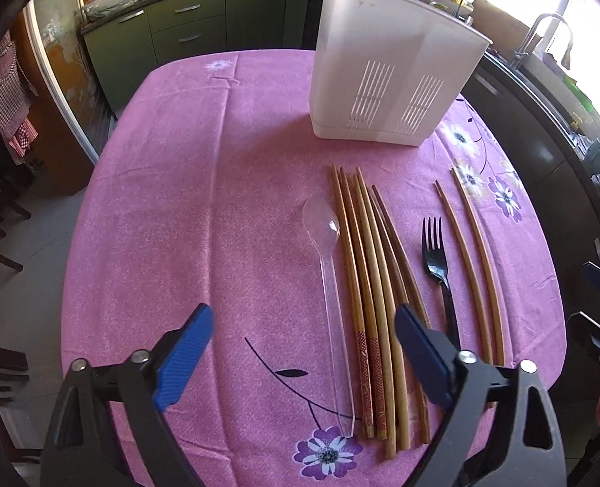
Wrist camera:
Guess how far the surface at (252,65) is from the lens. Use cm. -> 28.6
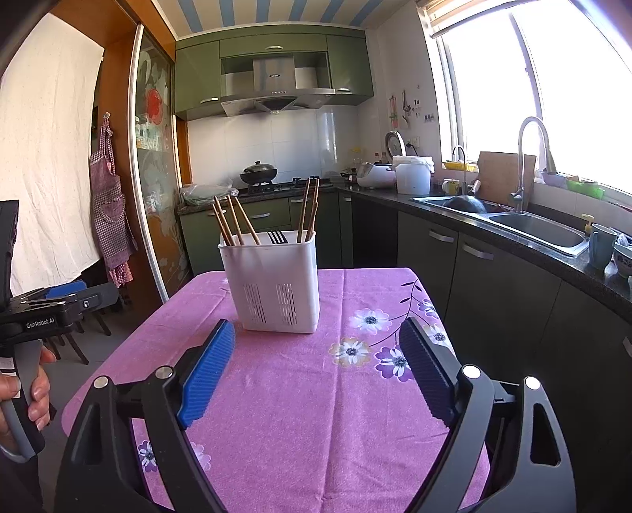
Guess how far the surface at (423,439) is from the lens. Use cm. -> 18.6
